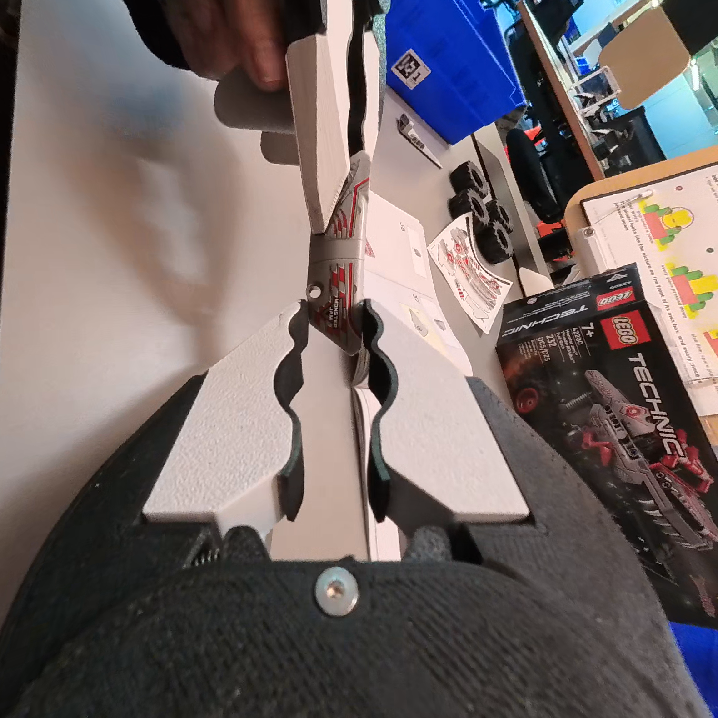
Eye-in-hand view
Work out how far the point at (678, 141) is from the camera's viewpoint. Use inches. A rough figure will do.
188
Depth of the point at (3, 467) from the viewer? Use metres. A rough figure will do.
0.12
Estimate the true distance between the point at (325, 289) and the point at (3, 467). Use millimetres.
126
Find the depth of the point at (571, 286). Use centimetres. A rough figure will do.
43
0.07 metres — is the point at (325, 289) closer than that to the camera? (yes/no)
no
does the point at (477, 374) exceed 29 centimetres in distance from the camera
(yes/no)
yes
